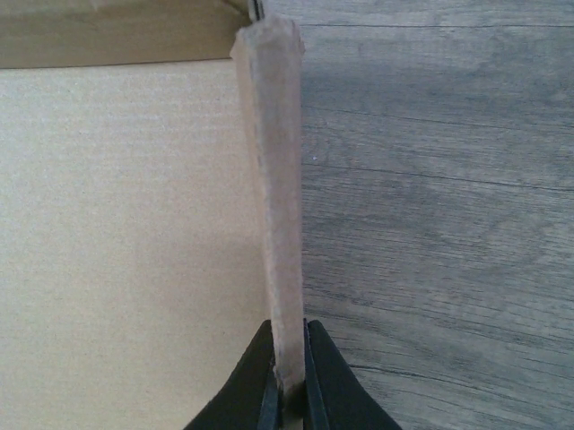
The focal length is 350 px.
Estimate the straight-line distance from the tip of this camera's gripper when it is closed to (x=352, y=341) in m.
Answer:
0.095

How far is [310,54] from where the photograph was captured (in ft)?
0.822

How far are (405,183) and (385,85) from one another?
7.3cm

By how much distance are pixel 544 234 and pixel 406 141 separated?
91 millimetres

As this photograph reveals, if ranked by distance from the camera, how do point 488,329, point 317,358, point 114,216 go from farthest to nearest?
point 488,329
point 114,216
point 317,358

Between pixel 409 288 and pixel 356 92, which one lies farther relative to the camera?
pixel 356 92

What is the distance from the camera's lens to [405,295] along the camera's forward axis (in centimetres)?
18.5

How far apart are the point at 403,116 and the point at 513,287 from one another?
118 millimetres

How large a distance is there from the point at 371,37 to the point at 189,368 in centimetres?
24.2

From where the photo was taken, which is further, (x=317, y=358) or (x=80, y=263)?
(x=80, y=263)

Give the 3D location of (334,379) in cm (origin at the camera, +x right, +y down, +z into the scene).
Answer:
(0.9, 3.0, 6.3)

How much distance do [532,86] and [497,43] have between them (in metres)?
0.040

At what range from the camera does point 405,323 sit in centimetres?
18.0

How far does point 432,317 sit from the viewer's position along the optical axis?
0.179 meters

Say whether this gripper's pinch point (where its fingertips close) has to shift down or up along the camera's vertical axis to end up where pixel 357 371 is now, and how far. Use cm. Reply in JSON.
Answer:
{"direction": "down", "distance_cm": 4.4}

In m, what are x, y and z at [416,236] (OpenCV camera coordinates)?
(0.073, 0.012, 0.195)

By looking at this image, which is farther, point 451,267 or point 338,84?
point 338,84

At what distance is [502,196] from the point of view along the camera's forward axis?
198 millimetres

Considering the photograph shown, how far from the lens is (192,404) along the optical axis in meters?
0.143

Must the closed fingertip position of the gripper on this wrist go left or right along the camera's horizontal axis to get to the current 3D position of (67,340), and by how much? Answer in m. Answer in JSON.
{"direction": "left", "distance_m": 0.090}

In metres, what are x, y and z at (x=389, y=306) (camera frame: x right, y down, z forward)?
(0.055, 0.048, 0.183)

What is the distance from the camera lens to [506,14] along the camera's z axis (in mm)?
245

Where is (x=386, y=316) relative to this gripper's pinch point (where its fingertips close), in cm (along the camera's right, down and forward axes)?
(5.1, 1.9, 8.7)

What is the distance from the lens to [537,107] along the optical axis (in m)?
0.216

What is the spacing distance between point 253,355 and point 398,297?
13.2 cm

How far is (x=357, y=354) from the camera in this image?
0.581ft

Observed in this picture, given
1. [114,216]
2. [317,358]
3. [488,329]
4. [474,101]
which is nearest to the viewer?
[317,358]
